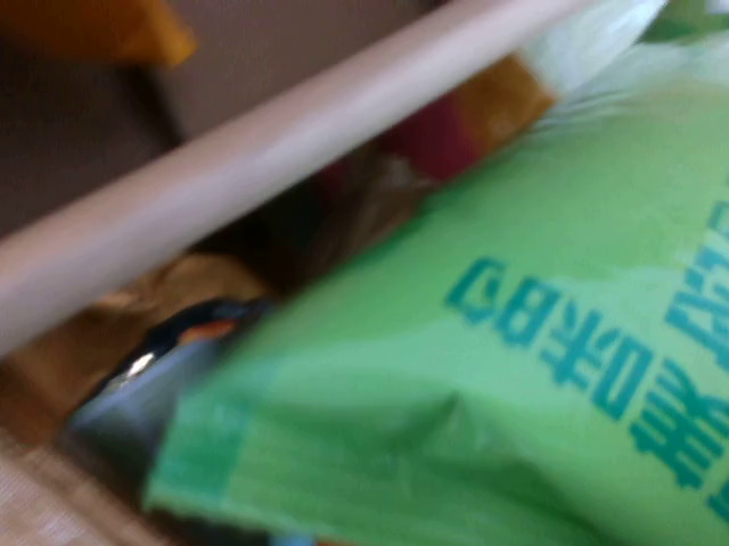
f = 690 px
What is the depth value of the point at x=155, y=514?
~16.7 centimetres.
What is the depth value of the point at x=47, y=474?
~15.5 centimetres.
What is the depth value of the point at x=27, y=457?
~15.4 centimetres.
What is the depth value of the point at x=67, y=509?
~15.6 centimetres.
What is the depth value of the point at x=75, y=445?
~16.1 centimetres.
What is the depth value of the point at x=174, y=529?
~16.8 centimetres.
